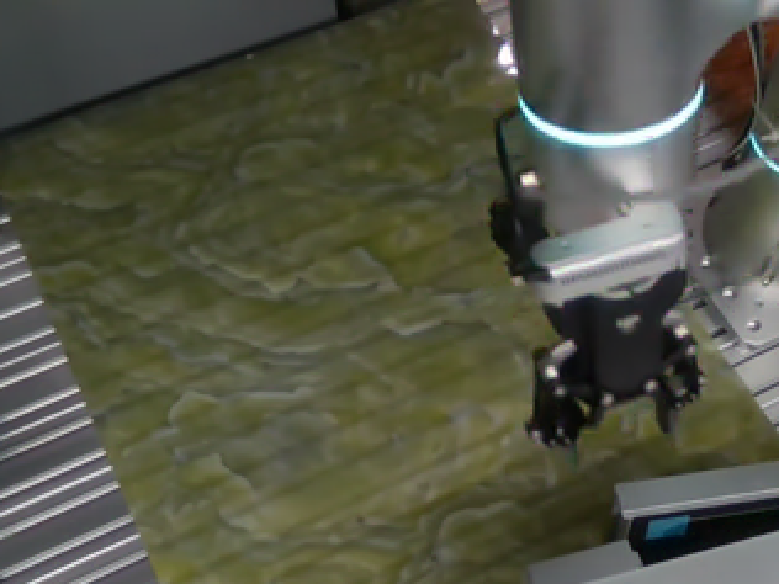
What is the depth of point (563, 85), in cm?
57.0
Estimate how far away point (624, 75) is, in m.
0.56
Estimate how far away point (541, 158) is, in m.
0.62
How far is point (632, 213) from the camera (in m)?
0.63
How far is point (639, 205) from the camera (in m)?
0.63
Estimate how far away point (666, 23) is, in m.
0.55
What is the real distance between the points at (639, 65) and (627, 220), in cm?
9.8
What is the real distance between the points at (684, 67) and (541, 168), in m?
0.10
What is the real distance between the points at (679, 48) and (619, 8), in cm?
4.5
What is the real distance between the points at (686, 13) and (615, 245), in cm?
13.9
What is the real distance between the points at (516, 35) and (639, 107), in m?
0.07
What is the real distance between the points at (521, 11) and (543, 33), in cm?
1.7
